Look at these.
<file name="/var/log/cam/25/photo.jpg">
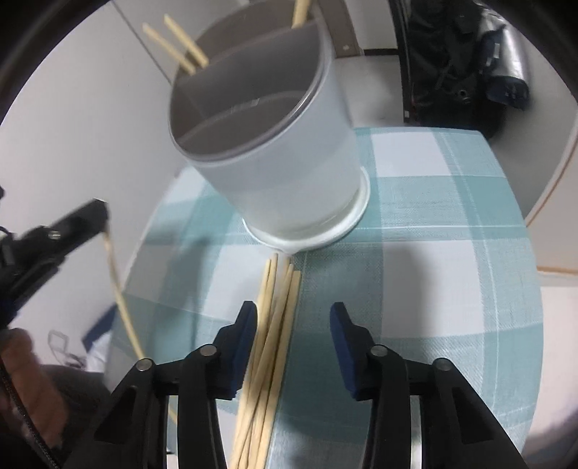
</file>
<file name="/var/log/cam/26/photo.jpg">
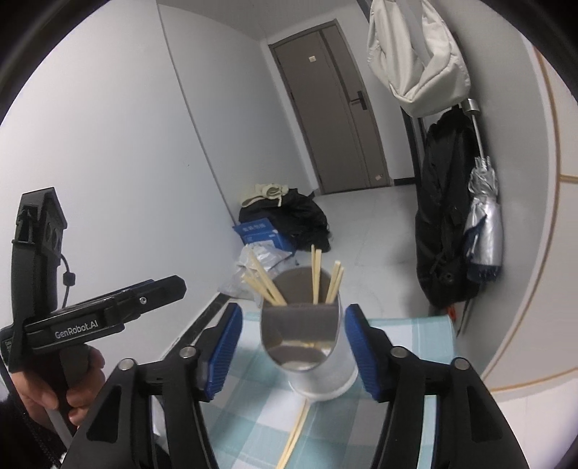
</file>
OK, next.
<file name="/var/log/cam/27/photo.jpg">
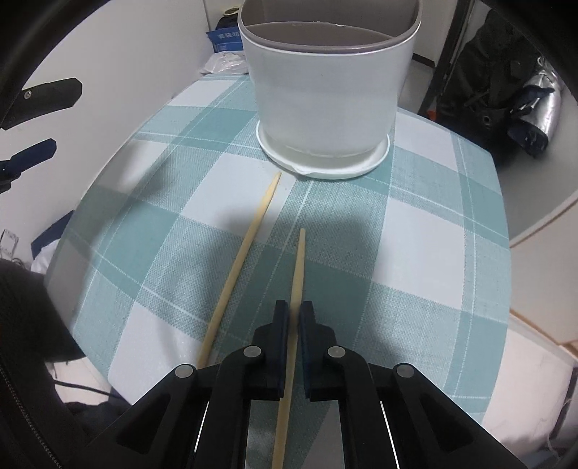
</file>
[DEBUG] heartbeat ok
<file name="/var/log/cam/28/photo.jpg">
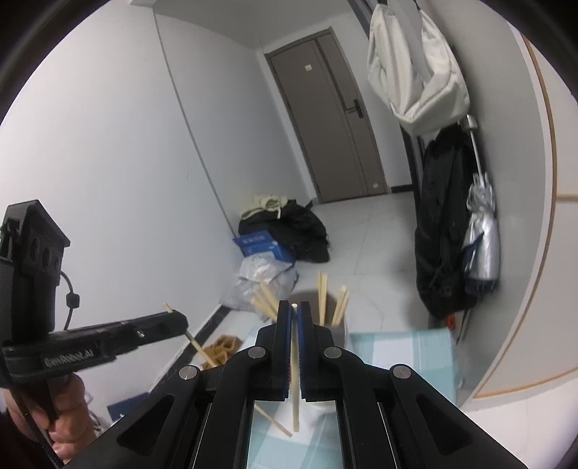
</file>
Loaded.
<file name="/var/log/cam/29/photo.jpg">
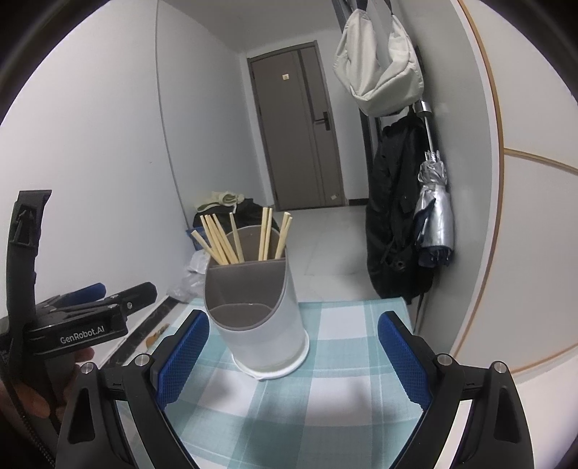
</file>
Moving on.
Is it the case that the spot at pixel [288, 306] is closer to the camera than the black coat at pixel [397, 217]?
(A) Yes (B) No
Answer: A
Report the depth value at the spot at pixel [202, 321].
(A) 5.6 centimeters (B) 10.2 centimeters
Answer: B
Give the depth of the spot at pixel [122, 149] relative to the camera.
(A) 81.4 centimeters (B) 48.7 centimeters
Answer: A
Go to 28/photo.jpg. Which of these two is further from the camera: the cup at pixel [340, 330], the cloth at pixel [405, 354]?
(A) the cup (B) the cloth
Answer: B
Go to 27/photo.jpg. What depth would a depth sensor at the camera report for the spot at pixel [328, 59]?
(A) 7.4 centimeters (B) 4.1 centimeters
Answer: A
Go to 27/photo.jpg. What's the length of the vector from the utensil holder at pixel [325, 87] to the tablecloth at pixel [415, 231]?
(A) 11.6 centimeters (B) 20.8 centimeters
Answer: A
